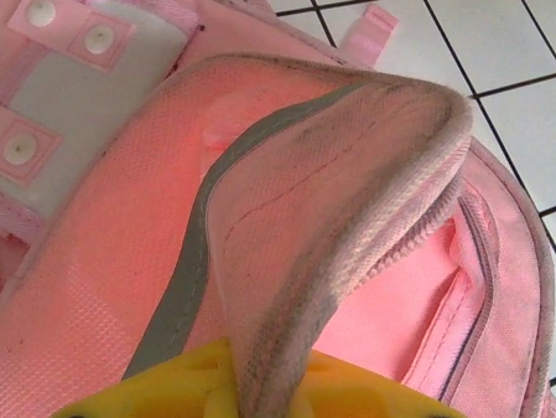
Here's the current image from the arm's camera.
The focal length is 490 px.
Input: Work out how far the spot at pixel (x=451, y=175) is from the camera's viewpoint. Reply in plain English.
Output: In this image, the depth of the spot at pixel (x=451, y=175) is roughly 8.0 centimetres.
Input: How far is the spot at pixel (x=60, y=26) from me, looking through this camera? Reply in plain English.
Output: From the viewpoint of this photo, the spot at pixel (x=60, y=26) is 21.8 centimetres away.
Input: Tell me the distance from the viewpoint to the spot at pixel (x=250, y=189). Reply in plain English.
Output: The spot at pixel (x=250, y=189) lies at roughly 9.3 centimetres from the camera.
